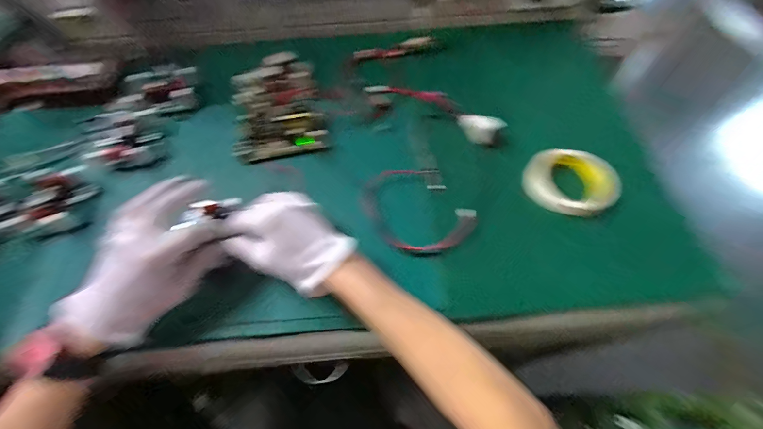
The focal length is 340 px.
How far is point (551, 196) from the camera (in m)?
0.43
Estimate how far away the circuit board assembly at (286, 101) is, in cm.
52.2
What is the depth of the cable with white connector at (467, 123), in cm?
52.0
